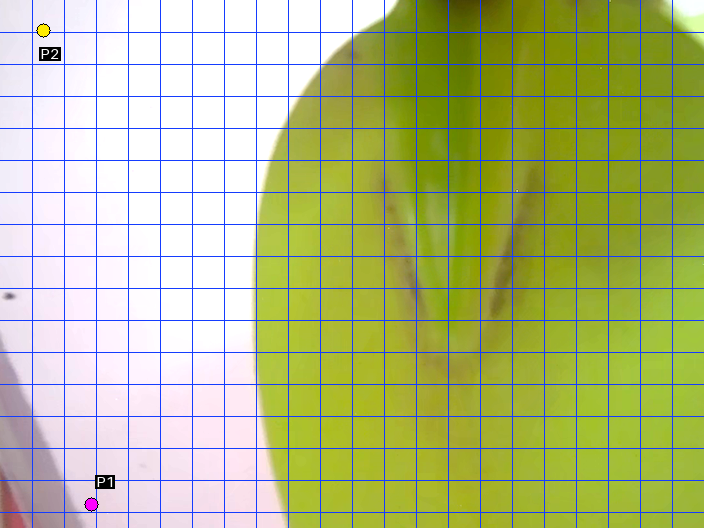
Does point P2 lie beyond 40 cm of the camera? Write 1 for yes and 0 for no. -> 0
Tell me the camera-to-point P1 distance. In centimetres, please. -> Roughly 21.8 cm
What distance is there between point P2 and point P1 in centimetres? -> Roughly 18.2 cm
